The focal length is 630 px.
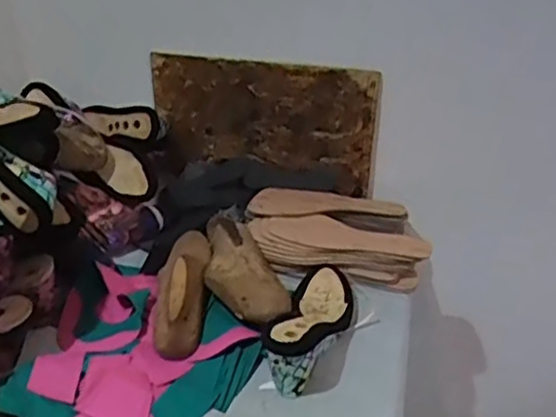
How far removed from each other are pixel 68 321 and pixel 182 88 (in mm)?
392

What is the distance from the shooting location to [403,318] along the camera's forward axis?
871 millimetres

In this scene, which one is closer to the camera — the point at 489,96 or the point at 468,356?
the point at 489,96

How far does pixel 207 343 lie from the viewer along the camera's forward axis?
0.801 metres

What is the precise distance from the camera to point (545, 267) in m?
0.981

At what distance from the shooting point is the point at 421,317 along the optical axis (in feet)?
3.688

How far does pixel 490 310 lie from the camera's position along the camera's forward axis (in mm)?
1084

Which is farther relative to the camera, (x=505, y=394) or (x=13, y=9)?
(x=505, y=394)

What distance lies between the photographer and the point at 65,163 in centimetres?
89.5

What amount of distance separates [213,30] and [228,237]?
28.8cm

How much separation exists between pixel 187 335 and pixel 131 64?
45.8 centimetres

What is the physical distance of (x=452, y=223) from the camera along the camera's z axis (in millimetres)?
1020

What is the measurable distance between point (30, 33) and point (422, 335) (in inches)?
33.49

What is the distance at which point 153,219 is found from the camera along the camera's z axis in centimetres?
96.2

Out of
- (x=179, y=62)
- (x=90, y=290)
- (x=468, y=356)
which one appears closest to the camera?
(x=90, y=290)

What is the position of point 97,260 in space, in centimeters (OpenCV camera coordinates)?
(-24.8, 7.2, 86.3)

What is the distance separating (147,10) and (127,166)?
0.738 feet

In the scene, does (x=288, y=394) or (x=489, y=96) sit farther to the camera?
(x=288, y=394)

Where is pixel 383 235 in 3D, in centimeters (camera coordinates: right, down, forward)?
(14.8, 3.8, 89.0)

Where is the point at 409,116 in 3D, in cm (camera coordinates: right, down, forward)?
(18.2, -12.8, 87.8)

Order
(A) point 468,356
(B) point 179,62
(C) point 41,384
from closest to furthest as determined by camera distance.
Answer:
(C) point 41,384 < (B) point 179,62 < (A) point 468,356

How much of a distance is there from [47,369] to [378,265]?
17.65 inches

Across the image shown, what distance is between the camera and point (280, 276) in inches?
35.78
